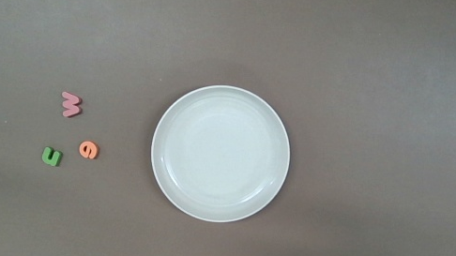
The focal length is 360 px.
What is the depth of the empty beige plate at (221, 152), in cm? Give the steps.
Real span ≈ 19.9 cm
Edges: (151, 153), (290, 153)
Span in pixels = 290 - 151 = 139 px
Depth = focal length × real span / span in pixels = 360 × 19.9 / 139 = 51.5 cm
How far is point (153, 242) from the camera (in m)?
0.571
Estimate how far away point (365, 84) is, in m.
0.527
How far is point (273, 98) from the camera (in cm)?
53.0
